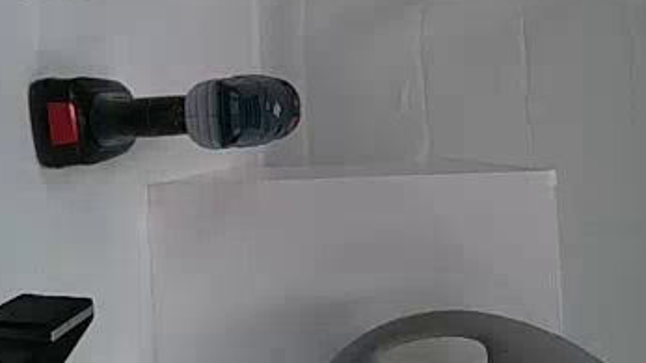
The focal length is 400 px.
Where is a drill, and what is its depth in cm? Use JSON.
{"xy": [239, 112], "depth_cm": 23.4}
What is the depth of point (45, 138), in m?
0.275
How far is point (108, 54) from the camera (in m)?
0.373
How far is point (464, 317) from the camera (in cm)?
29.7
